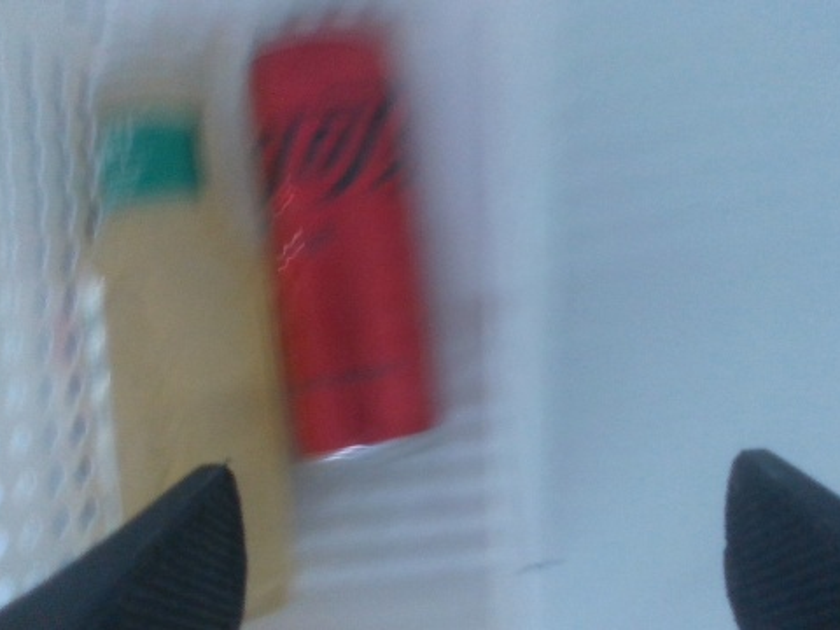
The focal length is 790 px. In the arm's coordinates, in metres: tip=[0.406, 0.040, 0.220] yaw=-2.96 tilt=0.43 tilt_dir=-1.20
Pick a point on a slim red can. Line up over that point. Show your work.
Slim red can: at (340, 245)
Going straight down, the gripper lands at: (518, 407)
Error right in the image ≈ -0.055 m
Error up in the image ≈ 0.061 m
Image right, in the arm's axes = (cos(yaw), sin(yaw)) = (cos(-2.96), sin(-2.96)) = (-0.984, -0.181)
Image up, in the arm's axes = (-sin(yaw), cos(yaw)) = (0.181, -0.984)
Move = error right × image right + error up × image up = -0.055 × (-0.984, -0.181) + 0.061 × (0.181, -0.984) = (0.065, -0.050) m
Goal = tip + move = (0.406, 0.040) + (0.065, -0.050) = (0.471, -0.010) m
Length of the move = √(0.065² + (-0.050)²) = 0.082 m
Lined up before moving (within 0.02 m)? 0.082 ≥ 0.02, so no
